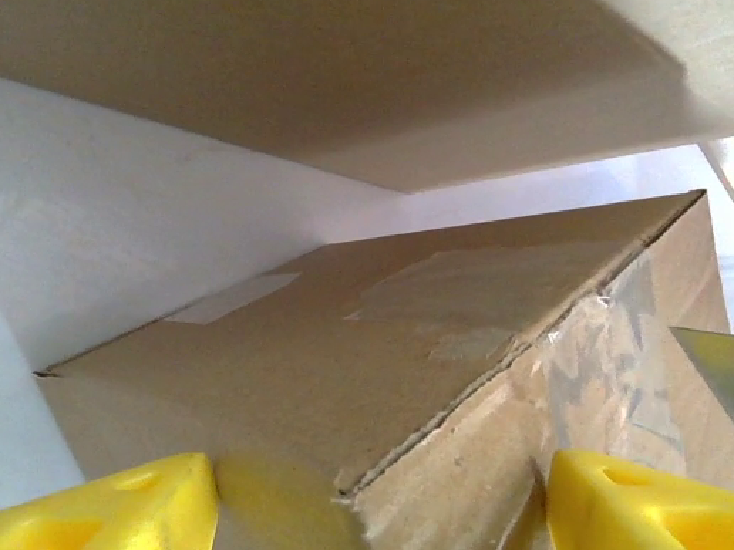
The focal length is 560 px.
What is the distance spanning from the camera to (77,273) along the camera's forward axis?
0.193 m

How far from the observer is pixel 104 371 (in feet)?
0.482

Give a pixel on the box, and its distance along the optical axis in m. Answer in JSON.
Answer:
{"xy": [386, 360], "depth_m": 0.096}

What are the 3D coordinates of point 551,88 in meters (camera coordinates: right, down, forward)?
(0.051, -0.052, 0.155)

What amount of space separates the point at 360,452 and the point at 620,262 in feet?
0.229

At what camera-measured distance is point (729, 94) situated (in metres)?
0.152

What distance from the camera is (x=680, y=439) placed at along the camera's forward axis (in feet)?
0.410

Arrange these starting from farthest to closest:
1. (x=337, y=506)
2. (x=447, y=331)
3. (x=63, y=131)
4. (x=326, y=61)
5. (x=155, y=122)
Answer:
(x=155, y=122) > (x=63, y=131) > (x=326, y=61) > (x=447, y=331) > (x=337, y=506)

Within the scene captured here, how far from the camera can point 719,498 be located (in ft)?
0.234

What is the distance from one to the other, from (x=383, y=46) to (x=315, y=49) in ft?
0.058

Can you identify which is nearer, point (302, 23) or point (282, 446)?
point (282, 446)

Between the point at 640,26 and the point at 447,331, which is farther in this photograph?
the point at 640,26

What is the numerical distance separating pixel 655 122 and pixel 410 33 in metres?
0.092

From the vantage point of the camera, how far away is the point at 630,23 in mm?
120

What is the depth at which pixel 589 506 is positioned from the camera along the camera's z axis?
0.076 meters

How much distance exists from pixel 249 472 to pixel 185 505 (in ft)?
0.034

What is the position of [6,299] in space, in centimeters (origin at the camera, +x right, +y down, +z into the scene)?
(-11.6, 0.8, 17.9)

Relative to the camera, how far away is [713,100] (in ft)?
0.512
